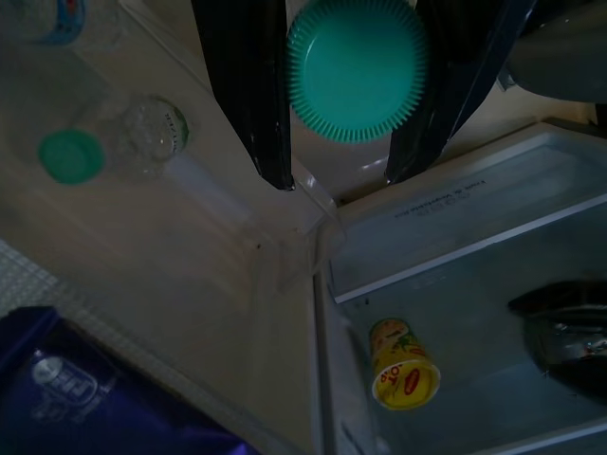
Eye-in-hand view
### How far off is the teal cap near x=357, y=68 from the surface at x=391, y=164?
Taking depth into account, the surface at x=391, y=164 and the teal cap near x=357, y=68 are 3.6 centimetres apart.

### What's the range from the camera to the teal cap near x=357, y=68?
The distance between the lens and the teal cap near x=357, y=68 is 7.1 centimetres.

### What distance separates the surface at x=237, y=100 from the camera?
Relative to the camera, the surface at x=237, y=100 sits at a depth of 7.7 centimetres.

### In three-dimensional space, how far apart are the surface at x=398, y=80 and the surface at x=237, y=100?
The segment joining the surface at x=398, y=80 and the surface at x=237, y=100 has a length of 3.2 centimetres.

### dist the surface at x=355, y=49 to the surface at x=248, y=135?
The distance separating the surface at x=355, y=49 and the surface at x=248, y=135 is roughly 2.8 centimetres.

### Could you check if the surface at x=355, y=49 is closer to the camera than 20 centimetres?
yes

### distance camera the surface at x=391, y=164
The distance between the lens and the surface at x=391, y=164 is 10.2 centimetres.

